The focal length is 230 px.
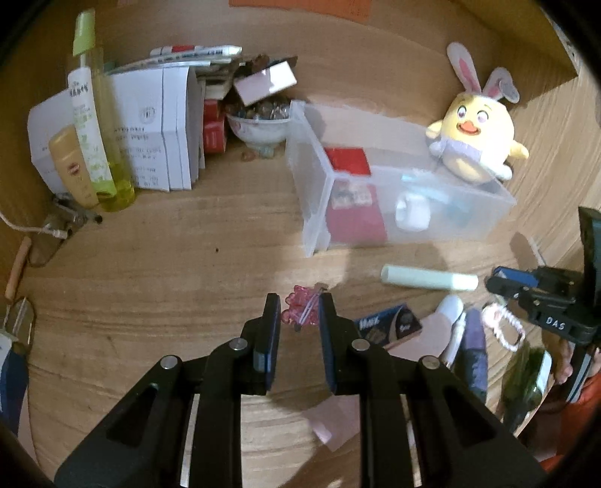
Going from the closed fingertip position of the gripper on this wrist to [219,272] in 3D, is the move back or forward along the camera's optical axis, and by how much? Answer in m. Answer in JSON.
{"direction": "forward", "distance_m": 0.037}

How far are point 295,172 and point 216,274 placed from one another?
0.439ft

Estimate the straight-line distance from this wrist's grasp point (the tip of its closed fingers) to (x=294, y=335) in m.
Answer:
0.030

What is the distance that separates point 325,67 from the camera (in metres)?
0.284

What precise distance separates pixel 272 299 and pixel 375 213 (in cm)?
10.5

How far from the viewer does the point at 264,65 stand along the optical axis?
0.215m

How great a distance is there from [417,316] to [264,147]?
0.260 metres

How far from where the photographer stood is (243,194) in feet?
0.756

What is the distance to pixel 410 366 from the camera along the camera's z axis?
67mm

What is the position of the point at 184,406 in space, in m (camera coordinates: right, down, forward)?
(-0.036, 0.052, 0.052)

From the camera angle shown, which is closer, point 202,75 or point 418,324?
point 418,324

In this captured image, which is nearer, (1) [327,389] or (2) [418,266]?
(1) [327,389]

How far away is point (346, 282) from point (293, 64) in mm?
305

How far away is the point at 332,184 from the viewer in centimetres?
13.5

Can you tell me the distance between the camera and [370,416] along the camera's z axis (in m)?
0.043

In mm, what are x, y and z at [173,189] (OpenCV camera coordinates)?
(-139, -58, 220)

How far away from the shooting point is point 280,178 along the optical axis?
0.258 m

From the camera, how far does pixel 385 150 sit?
29.5cm

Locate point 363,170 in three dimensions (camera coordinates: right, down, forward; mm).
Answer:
(70, -79, 239)

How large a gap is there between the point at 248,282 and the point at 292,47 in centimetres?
33.1

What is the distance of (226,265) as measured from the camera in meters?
0.173

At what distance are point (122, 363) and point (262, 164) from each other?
257 mm

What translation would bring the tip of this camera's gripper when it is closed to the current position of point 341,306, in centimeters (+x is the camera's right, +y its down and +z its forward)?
(3.0, 1.2, 3.2)

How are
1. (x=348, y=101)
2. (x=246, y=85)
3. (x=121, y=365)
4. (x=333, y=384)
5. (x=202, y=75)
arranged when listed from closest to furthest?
(x=333, y=384)
(x=121, y=365)
(x=202, y=75)
(x=246, y=85)
(x=348, y=101)

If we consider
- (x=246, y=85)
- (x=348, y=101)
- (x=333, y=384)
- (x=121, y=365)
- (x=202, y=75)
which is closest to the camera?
(x=333, y=384)

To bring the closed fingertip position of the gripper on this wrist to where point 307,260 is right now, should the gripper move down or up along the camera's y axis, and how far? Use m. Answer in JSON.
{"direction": "up", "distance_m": 0.020}

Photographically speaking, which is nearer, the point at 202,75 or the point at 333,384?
the point at 333,384
